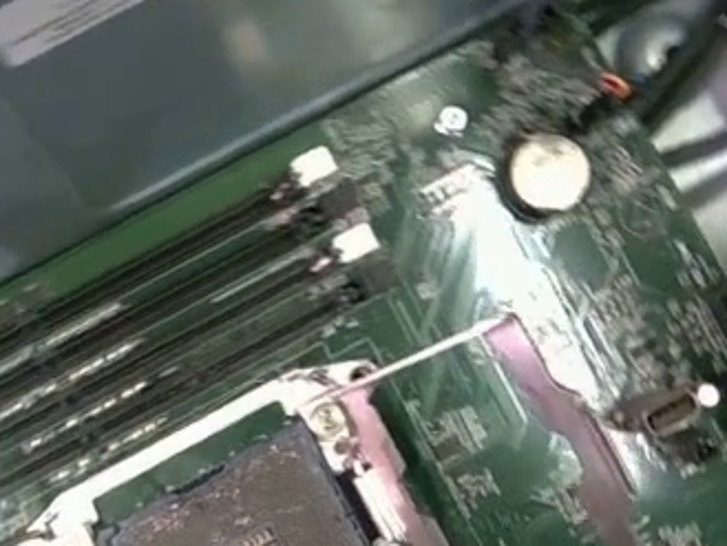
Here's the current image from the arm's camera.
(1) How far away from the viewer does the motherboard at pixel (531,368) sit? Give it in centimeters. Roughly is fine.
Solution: Looks like 23 cm.
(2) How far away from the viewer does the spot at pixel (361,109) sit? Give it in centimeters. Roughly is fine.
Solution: Looks like 23 cm.
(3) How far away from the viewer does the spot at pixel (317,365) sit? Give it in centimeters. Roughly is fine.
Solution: Looks like 22 cm.
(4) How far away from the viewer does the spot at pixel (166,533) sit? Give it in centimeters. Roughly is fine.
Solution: Looks like 21 cm.
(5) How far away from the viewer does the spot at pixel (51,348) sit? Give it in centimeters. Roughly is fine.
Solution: Looks like 21 cm.
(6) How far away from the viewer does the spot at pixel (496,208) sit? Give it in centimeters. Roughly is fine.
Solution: Looks like 23 cm.
